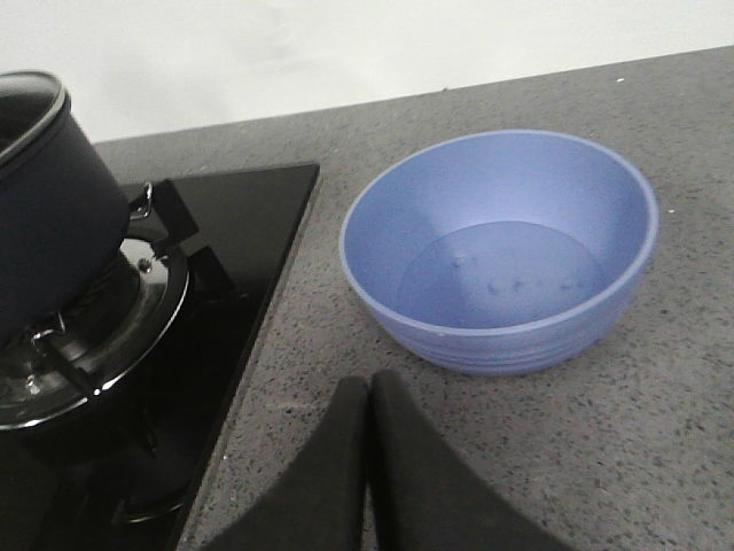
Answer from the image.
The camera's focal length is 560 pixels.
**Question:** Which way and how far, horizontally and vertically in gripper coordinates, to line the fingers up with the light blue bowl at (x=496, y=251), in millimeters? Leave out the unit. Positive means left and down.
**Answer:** [-77, 40]

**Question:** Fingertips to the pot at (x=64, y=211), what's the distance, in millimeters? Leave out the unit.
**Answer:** 260

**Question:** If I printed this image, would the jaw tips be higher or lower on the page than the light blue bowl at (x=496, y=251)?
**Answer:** lower

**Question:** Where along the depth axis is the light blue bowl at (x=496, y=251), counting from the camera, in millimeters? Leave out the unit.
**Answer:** 334

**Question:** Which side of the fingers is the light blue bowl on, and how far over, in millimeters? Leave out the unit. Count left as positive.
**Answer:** -77

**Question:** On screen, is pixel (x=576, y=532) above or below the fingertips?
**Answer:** below

